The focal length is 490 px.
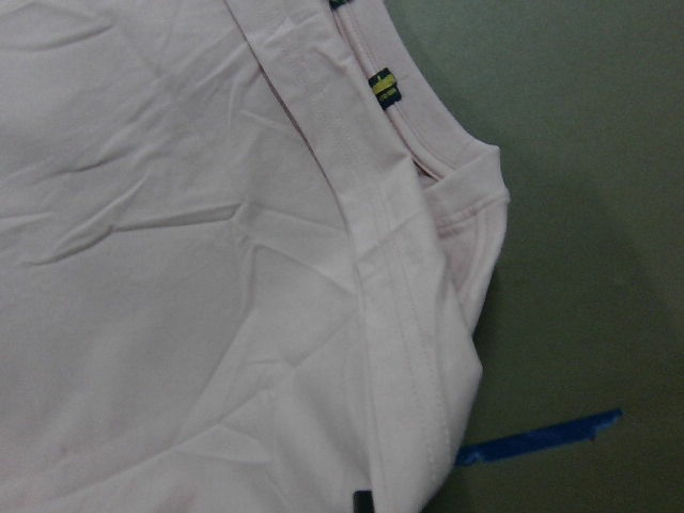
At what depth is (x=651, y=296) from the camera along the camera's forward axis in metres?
0.220

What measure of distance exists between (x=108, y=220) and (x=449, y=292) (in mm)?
184

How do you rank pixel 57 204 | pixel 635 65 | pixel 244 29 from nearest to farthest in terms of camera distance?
pixel 635 65 → pixel 244 29 → pixel 57 204

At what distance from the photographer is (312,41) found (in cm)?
24.2

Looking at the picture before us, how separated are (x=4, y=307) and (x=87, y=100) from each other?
12.5 cm

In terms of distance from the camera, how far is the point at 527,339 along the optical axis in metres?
0.230

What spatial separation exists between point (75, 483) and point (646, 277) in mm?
306

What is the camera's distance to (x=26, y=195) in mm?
273

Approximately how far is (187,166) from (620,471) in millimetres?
255

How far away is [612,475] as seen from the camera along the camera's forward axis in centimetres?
22.5

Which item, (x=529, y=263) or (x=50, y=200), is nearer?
(x=529, y=263)

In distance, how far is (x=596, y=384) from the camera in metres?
0.225

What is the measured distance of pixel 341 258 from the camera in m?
0.240

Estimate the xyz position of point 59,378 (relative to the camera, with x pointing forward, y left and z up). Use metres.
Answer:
(0.272, 0.157, -0.068)

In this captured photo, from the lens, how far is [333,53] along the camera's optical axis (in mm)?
240

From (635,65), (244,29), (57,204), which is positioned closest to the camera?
(635,65)

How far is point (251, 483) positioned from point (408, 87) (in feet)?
0.668

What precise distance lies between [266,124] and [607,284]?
0.178 metres

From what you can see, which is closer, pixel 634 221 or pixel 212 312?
pixel 634 221

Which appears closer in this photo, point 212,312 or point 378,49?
point 378,49

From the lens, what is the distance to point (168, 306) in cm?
26.1

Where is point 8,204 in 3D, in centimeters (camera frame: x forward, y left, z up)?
(27.5, 18.7, 2.8)

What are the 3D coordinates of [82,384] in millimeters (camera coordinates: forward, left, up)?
(270, 143, -71)
